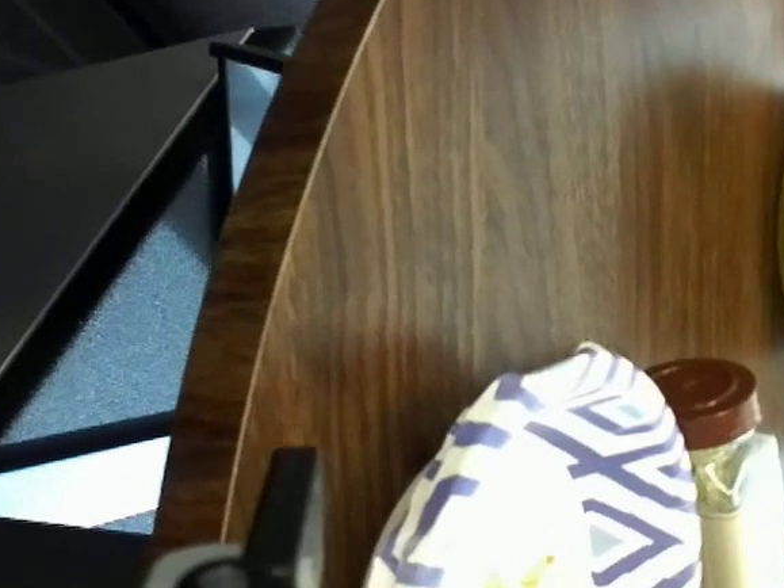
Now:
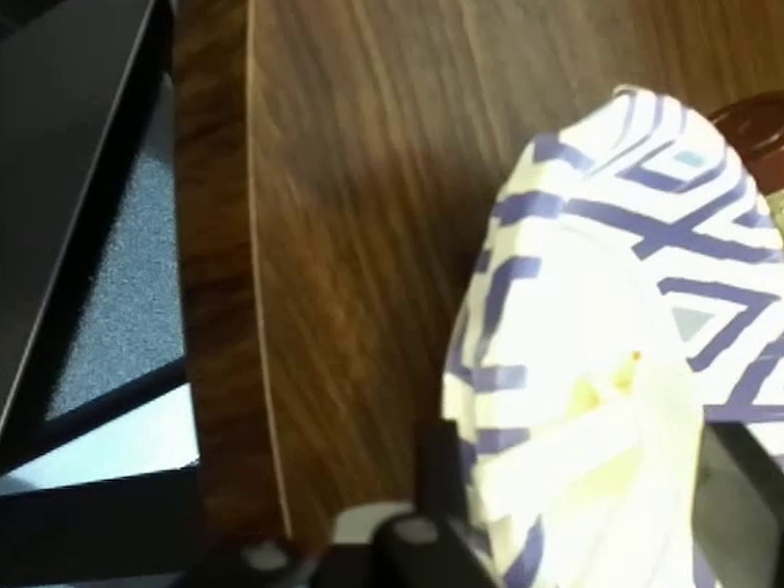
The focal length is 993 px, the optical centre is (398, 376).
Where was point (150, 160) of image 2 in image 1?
[167, 230]
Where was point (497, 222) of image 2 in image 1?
[452, 440]
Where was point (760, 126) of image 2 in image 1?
[704, 388]
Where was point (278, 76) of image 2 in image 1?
[306, 270]
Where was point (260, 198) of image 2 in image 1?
[263, 367]
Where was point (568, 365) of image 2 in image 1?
[485, 563]
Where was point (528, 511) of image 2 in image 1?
out of view
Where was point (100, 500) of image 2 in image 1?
[30, 540]
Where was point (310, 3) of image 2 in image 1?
[349, 215]
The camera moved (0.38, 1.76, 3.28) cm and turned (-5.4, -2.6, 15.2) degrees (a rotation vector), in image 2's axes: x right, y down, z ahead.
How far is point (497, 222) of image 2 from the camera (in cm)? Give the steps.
In image 1: (452, 440)
Lens distortion: small
Corrected for the turn = (452, 440) rotated by (5.4, 2.6, -15.2) degrees = (499, 325)
Shift in y = 325 - 222 = 103 px
Pixels from centre = 325 - 376 = -51 px
Depth = (focal length · move down - pixels from centre · move ahead) / shift = (993 · 1.76 - (-51) · 3.28) / 103 = (1747.68 - (-167.28)) / 103 = 1914.96 / 103 = 18.6 cm
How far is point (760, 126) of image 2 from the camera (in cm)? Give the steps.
In image 1: (704, 388)
Lens distortion: small
Corrected for the turn = (704, 388) rotated by (5.4, 2.6, -15.2) degrees = (736, 206)
Shift in y = 206 - 126 = 80 px
Pixels from centre = 206 - 376 = -170 px
Depth = (focal length · move down - pixels from centre · move ahead) / shift = (993 · 1.76 - (-170) · 3.28) / 80 = (1747.68 - (-557.6)) / 80 = 2305.28 / 80 = 28.8 cm
